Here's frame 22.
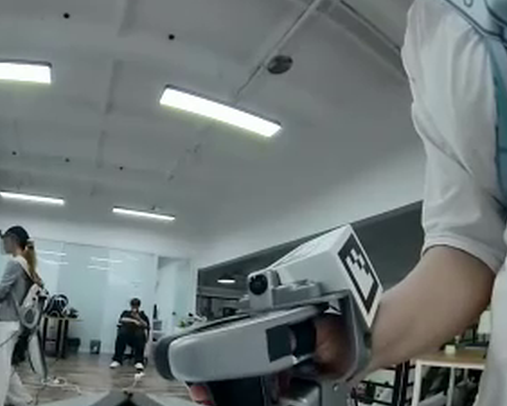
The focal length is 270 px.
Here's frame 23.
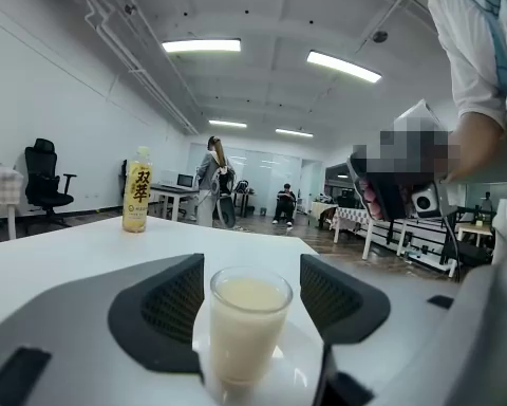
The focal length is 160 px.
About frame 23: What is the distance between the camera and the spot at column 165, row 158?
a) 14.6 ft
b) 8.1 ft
a)
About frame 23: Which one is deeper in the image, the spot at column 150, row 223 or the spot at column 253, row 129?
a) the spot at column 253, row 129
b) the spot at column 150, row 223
a)
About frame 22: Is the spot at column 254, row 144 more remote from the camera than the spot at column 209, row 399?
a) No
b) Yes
b)
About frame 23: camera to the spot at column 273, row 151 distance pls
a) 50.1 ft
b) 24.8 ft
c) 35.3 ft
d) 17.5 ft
d)
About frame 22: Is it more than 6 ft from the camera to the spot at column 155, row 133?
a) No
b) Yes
b)
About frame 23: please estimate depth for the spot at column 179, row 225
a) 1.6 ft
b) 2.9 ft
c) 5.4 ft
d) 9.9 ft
a)
